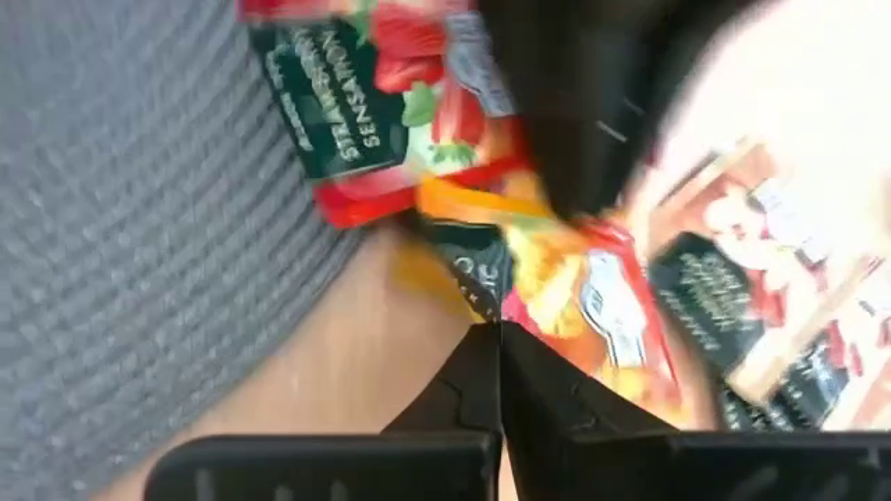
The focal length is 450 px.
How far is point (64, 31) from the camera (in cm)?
10.0
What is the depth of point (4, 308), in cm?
8.9
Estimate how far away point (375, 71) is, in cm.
11.4
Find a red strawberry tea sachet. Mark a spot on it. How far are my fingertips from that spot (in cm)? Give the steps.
Where the fingertips would meet: pixel (491, 333), depth ≈ 11.0 cm
Red strawberry tea sachet: pixel (391, 92), depth ≈ 11.5 cm
Forward = object depth - fingertip depth = 11.5 - 11.0 = 0.5 cm
Right of the fingertips ≈ -2.5 cm
Down from the fingertips ≈ -6.0 cm
Distance = sqrt(forward^2 + right^2 + down^2) = sqrt(0.5^2 + (-2.5)^2 + (-6.0)^2) = 6.5 cm
